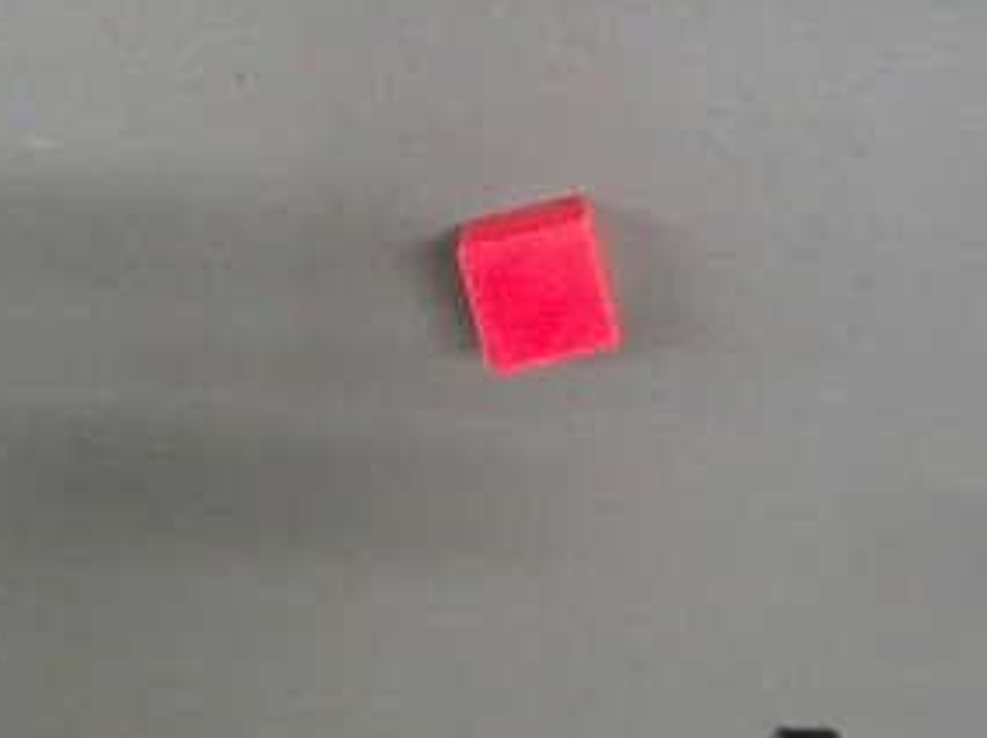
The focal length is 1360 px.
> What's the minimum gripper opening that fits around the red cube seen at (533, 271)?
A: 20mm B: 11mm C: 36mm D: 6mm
C
